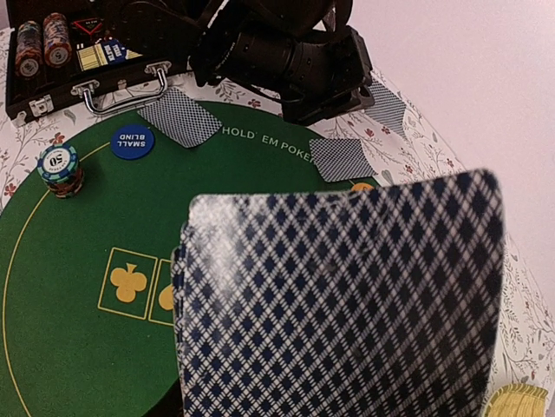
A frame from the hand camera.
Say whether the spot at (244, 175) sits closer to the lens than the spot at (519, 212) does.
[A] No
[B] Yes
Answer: [B]
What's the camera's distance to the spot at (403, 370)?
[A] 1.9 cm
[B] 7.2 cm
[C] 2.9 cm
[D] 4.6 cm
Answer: [D]
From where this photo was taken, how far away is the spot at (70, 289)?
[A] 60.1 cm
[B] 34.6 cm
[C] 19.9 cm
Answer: [C]
